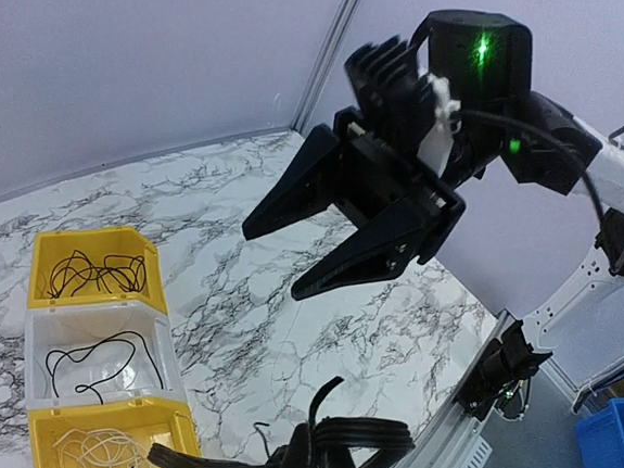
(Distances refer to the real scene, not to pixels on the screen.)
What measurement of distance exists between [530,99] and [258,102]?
723 millimetres

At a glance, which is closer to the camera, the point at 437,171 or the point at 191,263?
the point at 437,171

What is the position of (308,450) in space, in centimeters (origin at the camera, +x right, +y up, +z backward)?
(-0.1, -5.0, -7.5)

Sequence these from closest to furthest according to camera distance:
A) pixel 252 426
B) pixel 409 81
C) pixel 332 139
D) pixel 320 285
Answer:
pixel 409 81
pixel 320 285
pixel 332 139
pixel 252 426

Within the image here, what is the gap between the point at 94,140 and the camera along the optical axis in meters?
0.596

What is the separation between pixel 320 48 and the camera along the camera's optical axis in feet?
2.771

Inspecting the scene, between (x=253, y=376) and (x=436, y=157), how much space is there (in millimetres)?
383

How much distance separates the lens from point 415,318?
0.637 m

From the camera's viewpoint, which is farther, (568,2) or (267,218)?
(568,2)

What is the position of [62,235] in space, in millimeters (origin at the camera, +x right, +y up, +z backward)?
(-332, 2, -410)

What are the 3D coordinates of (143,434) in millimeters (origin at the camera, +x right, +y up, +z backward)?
(-196, -230, -350)

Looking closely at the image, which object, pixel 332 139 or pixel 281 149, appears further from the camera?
pixel 281 149

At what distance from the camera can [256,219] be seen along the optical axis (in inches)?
8.10

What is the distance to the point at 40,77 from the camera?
43.6cm

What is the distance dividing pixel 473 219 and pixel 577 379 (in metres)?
0.460

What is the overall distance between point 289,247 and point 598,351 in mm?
708

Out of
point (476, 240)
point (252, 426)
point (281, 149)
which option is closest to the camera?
point (252, 426)

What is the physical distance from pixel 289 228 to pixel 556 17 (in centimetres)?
65.5

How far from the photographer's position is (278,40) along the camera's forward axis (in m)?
0.742

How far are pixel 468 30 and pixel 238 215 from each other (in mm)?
539

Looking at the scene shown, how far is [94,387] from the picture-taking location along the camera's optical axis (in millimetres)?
366

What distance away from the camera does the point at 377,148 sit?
0.203m

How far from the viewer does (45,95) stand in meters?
0.461
